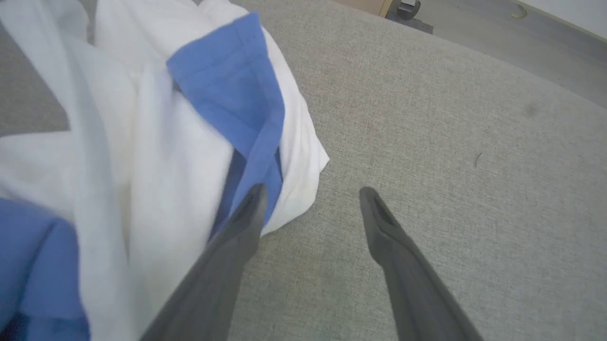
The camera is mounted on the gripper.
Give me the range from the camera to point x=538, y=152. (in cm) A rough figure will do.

Roughly 19 cm

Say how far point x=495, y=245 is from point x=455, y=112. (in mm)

Roughly 105 mm

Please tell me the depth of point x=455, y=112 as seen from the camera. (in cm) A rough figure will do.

Roughly 19 cm

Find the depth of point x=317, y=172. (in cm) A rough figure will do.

Roughly 15 cm

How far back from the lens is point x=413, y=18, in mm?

Roughly 681 mm

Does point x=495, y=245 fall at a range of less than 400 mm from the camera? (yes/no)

Yes

